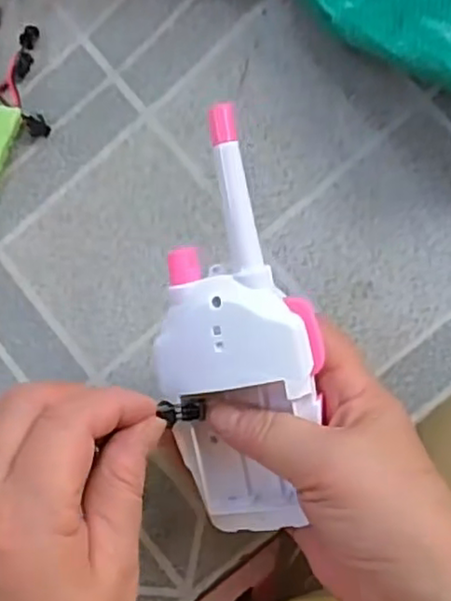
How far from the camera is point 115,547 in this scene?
22.2 cm

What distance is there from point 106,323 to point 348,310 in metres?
0.124

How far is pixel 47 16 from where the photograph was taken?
38.2 cm

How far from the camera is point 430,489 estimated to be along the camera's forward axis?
0.237 meters

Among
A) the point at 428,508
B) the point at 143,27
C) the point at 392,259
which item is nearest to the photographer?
the point at 428,508

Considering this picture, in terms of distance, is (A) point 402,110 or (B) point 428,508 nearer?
(B) point 428,508

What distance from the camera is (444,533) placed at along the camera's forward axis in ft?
0.756

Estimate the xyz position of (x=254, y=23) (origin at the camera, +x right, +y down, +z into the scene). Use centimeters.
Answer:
(1.4, -13.6, 36.2)

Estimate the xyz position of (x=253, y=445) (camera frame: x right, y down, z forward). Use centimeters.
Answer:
(1.1, 6.0, 26.0)

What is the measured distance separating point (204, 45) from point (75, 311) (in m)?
0.152

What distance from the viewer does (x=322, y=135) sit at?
35.0 centimetres

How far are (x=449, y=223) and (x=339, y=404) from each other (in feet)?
0.394

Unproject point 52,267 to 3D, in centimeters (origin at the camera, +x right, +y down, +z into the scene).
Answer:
(-9.2, -1.5, 35.5)

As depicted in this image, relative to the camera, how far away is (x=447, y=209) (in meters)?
0.336

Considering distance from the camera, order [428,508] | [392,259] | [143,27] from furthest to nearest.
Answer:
[143,27] → [392,259] → [428,508]

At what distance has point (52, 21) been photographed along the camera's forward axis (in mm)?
380

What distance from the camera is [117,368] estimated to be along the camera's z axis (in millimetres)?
341

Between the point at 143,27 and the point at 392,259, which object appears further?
the point at 143,27

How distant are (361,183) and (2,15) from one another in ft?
0.710

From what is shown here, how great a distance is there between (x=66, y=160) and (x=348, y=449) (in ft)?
0.730

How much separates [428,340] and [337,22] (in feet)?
0.501

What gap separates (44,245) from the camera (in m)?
0.359

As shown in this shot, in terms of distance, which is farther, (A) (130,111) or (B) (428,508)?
(A) (130,111)
